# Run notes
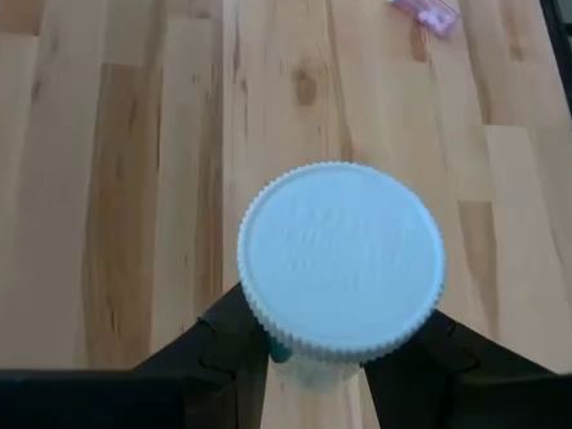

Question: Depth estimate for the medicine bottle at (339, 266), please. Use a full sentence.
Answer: Measured from the camera, the medicine bottle at (339, 266) is 6.4 centimeters away.

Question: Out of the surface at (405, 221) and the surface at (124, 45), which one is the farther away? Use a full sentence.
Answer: Of the surface at (405, 221) and the surface at (124, 45), the more remote from the camera is the surface at (124, 45).

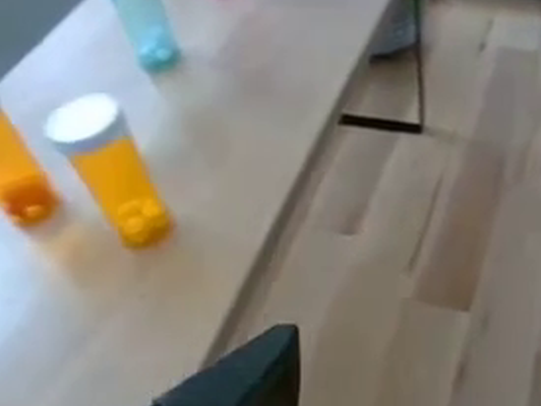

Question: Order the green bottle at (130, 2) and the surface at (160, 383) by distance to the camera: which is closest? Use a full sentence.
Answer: Of the green bottle at (130, 2) and the surface at (160, 383), the lower depth value goes to the surface at (160, 383).

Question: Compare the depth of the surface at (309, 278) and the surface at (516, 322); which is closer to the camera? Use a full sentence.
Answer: Between the surface at (309, 278) and the surface at (516, 322), the one closer to the camera is the surface at (516, 322).

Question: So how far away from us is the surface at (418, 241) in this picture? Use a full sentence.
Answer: In this image, the depth of the surface at (418, 241) is roughly 43.1 centimeters.

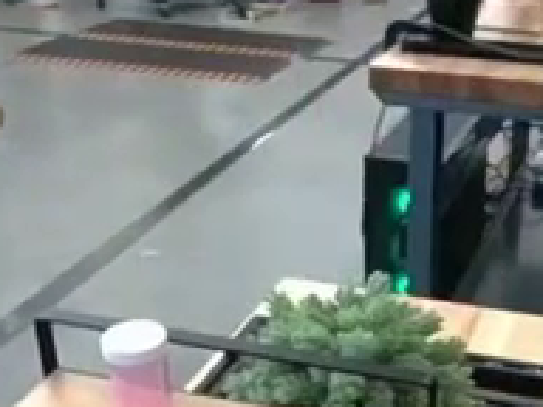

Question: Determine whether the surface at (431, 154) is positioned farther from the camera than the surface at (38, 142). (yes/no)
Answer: No.

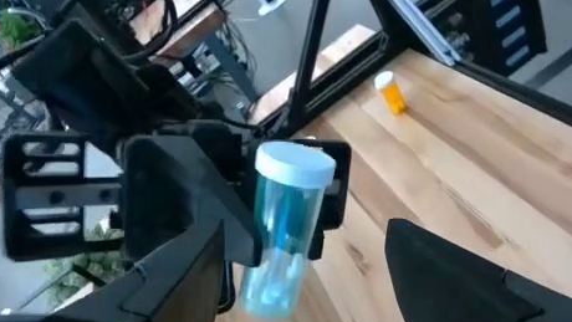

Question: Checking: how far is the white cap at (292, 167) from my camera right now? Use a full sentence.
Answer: The distance between the lens and the white cap at (292, 167) is 12.5 centimeters.

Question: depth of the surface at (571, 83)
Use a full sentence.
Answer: Seen from the camera, the surface at (571, 83) lies at a depth of 142.9 centimeters.

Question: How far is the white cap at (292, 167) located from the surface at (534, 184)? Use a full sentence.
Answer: The actual distance between the white cap at (292, 167) and the surface at (534, 184) is close to 37.2 centimeters.

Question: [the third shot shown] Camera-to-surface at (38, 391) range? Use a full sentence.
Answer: The depth of the surface at (38, 391) is 46.6 centimeters.

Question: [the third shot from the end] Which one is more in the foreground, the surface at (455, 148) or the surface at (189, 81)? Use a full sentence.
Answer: Out of the surface at (455, 148) and the surface at (189, 81), closest to the camera is the surface at (189, 81).

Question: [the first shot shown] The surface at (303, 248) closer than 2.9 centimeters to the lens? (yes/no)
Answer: No.

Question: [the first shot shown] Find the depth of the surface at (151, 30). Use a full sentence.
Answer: Relative to the camera, the surface at (151, 30) sits at a depth of 31.6 centimeters.

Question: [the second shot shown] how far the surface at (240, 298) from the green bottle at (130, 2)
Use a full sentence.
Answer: Measured point to point, the surface at (240, 298) and the green bottle at (130, 2) are 17.5 centimeters apart.

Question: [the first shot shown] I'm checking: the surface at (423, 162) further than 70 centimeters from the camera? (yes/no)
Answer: No.

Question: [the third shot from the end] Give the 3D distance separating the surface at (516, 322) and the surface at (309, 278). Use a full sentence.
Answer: The distance from the surface at (516, 322) to the surface at (309, 278) is 13.9 centimeters.

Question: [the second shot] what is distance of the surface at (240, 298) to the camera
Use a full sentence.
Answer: The surface at (240, 298) is at a depth of 25.4 centimeters.

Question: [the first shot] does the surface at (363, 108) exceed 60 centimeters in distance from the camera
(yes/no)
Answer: No.

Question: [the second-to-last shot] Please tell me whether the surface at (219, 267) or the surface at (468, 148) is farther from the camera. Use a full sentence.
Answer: Comparing the surface at (219, 267) with the surface at (468, 148), the object at greater depth is the surface at (219, 267).

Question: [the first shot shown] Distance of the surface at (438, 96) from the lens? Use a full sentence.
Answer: The surface at (438, 96) sits 35.6 centimeters from the camera.

